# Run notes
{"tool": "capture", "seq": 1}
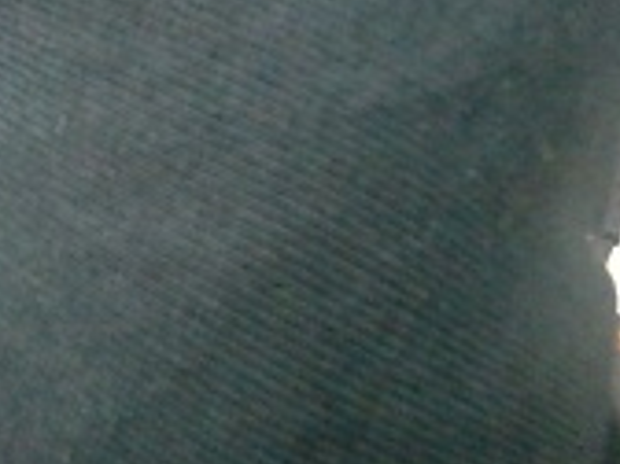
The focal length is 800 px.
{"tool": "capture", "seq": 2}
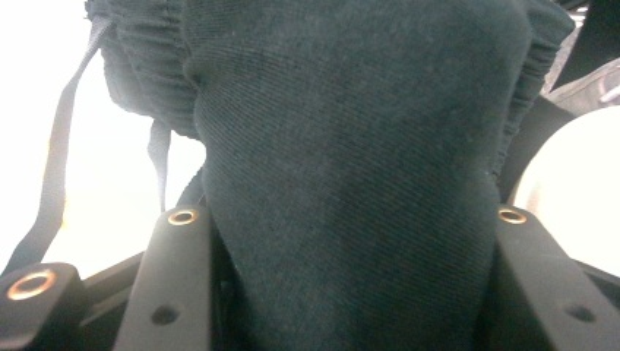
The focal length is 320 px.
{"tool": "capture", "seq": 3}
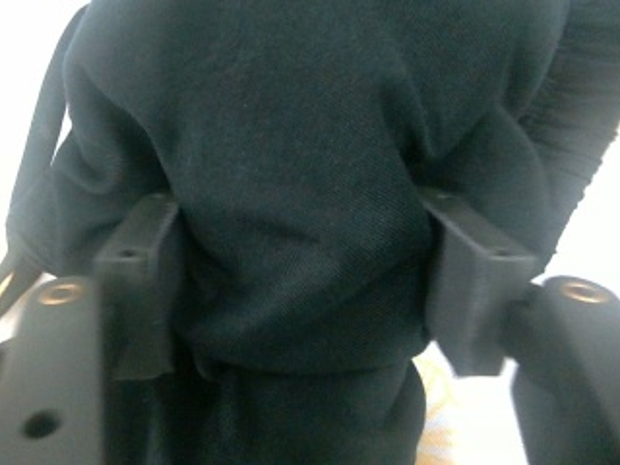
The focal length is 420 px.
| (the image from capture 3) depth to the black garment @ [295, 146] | 7.9 cm |
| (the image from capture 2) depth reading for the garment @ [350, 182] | 5.9 cm |
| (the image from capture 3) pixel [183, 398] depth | 9.3 cm |
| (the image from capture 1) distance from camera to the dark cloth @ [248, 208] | 5.9 cm |
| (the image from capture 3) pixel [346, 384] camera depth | 9.1 cm |
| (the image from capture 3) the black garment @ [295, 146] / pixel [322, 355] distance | 4.2 cm |
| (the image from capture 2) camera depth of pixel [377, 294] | 6.2 cm |
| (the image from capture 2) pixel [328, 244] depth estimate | 6.1 cm |
